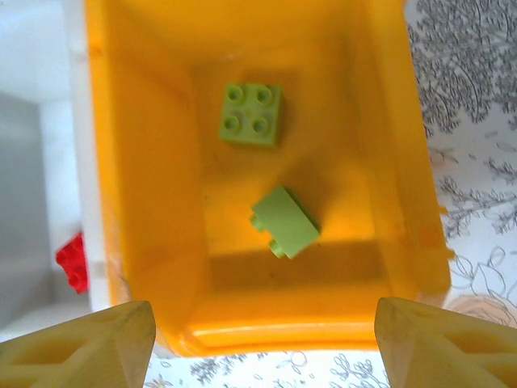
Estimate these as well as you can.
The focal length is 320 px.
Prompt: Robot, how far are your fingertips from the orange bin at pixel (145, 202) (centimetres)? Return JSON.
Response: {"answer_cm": 7.8}

